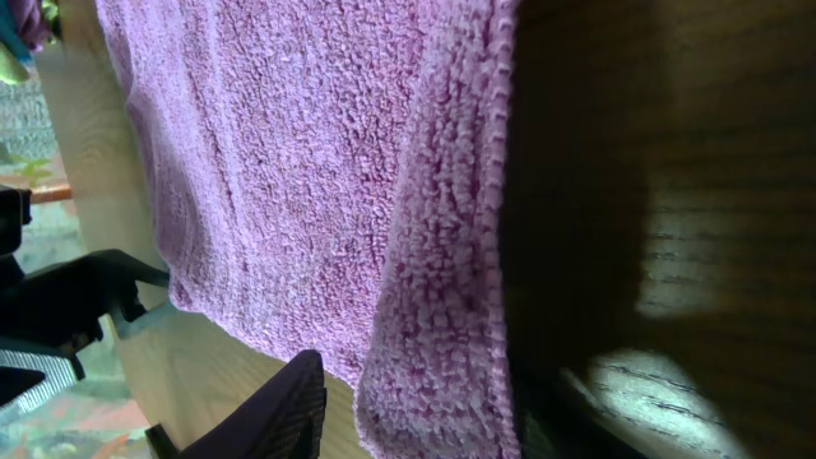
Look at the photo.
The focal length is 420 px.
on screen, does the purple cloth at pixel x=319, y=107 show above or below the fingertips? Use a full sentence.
In the photo, the purple cloth at pixel x=319, y=107 is above the fingertips.
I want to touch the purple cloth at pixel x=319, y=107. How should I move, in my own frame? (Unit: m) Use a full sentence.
Reaching the purple cloth at pixel x=319, y=107 means the fingers travel 0.025 m left, 0.053 m up and 0.054 m forward.
